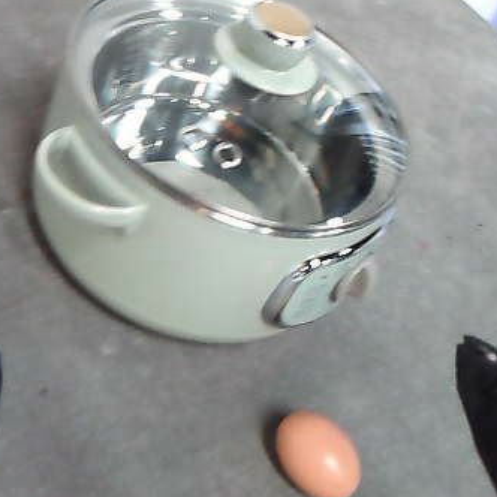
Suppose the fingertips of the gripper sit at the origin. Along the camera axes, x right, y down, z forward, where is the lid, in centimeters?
[0.6, -8.9, 41.9]

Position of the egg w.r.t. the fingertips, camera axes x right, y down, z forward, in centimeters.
[5.3, 11.1, 28.0]

